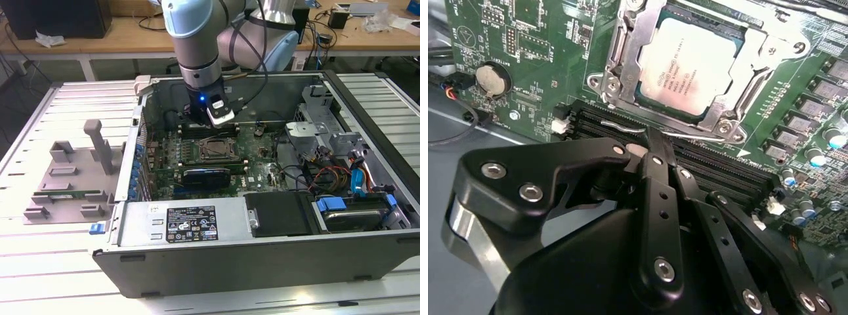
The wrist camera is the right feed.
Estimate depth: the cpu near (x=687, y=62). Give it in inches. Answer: roughly 5.3 inches
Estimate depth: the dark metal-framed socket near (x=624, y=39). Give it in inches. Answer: roughly 5.4 inches
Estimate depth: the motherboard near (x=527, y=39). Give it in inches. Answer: roughly 6.1 inches
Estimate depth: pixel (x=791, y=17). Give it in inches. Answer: roughly 4.7 inches
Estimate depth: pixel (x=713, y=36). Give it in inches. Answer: roughly 4.9 inches
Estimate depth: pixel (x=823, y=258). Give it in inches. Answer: roughly 7.7 inches
